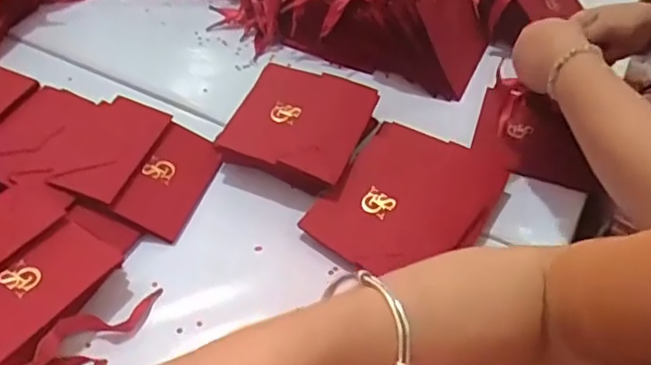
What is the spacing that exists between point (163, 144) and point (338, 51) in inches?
10.61

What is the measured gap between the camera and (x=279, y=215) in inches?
25.01

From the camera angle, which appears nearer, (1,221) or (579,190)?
(1,221)

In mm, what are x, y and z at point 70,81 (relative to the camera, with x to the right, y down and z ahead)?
(-336, -134, 785)

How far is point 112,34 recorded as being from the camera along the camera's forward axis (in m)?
0.826

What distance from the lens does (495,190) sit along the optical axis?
648 mm

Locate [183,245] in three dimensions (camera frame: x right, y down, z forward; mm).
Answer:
(-144, 64, 603)

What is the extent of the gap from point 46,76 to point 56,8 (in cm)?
12.7

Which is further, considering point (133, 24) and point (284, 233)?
point (133, 24)

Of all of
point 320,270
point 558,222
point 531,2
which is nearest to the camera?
point 320,270

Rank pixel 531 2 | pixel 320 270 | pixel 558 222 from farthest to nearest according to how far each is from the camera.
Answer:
pixel 531 2
pixel 558 222
pixel 320 270

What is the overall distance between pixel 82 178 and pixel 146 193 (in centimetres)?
6.4

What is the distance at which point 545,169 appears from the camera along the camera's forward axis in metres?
0.665

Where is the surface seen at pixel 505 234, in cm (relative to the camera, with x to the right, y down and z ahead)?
(19.1, 5.5, 63.3)

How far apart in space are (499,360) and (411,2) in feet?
1.695

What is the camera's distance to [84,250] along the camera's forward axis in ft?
1.826

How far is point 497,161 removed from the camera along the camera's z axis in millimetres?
676

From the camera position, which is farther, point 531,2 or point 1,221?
point 531,2

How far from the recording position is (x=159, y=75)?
0.780 metres

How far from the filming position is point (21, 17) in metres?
0.835

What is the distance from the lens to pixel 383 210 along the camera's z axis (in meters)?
0.610

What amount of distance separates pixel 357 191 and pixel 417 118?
8.57 inches

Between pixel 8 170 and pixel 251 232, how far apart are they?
9.83 inches
